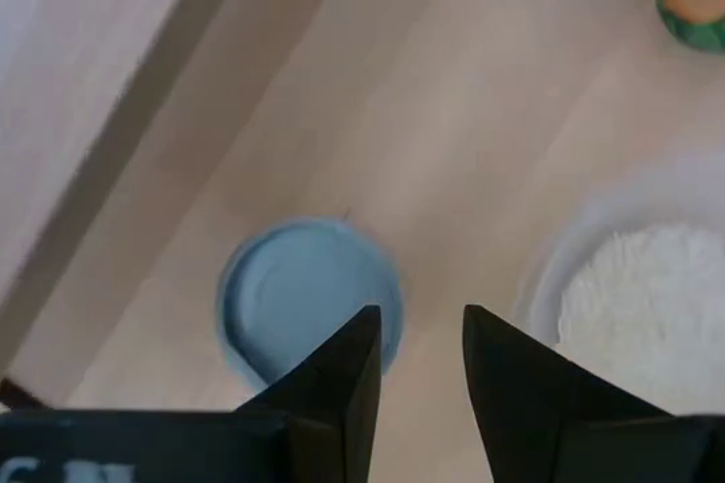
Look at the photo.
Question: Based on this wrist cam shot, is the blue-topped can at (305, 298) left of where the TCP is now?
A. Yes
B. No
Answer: A

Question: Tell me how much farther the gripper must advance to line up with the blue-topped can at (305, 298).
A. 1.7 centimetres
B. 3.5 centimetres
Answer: B

